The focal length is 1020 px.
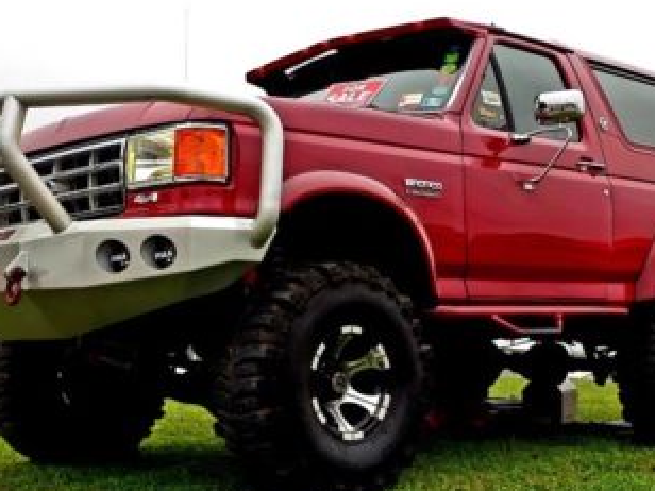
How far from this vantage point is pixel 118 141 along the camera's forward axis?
4057 millimetres

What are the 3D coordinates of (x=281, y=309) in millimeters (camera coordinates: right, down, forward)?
(-172, 241, 3855)

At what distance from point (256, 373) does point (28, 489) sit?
1.32 meters

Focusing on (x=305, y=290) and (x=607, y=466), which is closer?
(x=305, y=290)

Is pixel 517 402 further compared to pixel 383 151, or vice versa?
pixel 517 402

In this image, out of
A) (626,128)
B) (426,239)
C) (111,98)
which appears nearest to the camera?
(111,98)

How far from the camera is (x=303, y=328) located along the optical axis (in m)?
3.86

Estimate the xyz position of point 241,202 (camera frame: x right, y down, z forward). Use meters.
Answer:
(-0.32, -0.16, 3.85)

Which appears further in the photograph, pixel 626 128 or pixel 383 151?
pixel 626 128

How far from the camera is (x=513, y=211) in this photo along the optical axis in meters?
4.93

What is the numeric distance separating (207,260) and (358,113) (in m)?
1.11

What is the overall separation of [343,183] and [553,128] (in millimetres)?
1688

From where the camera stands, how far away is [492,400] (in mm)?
6438

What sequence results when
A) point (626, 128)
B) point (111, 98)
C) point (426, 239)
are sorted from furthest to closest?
point (626, 128) → point (426, 239) → point (111, 98)

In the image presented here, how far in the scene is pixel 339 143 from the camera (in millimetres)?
4271

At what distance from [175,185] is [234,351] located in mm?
660

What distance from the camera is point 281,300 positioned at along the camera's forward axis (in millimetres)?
3863

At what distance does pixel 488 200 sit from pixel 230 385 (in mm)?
1697

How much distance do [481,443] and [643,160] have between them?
1884mm

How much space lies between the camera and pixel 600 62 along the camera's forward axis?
19.8ft

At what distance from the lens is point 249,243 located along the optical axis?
3775 mm

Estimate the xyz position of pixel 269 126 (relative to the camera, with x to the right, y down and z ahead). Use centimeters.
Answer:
(-22, -44, 383)

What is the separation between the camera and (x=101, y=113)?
428cm
